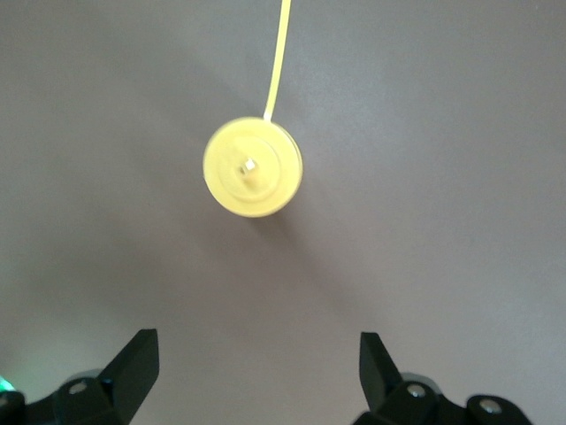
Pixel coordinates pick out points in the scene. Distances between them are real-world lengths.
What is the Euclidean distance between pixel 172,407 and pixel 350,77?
Roughly 17.9 inches.
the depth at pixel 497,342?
Roughly 15.8 inches.
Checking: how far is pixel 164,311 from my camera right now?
Roughly 16.3 inches.
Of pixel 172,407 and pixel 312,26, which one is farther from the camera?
Pixel 172,407.
